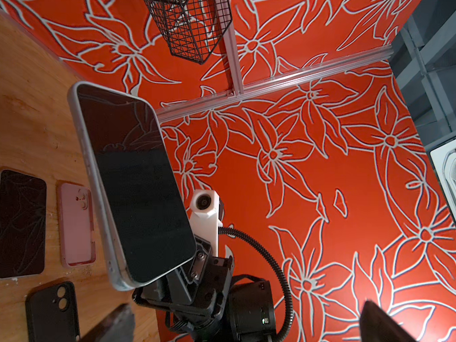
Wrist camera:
If a spotlight crossed the photo starting at the right edge, would it light the black case near [53, 325] before or after lighting the centre?
Answer: after
Which way, right or left, would I slide the gripper in a photo edit to move it away from the cracked phone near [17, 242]?
Answer: right
To approach the cracked phone from its side facing away from the gripper, should you come in from the left or right, in the camera's view?
Answer: left
To move the black case near [53, 325] off the picture by the shortest route, should it be slid left or right?
Answer: left
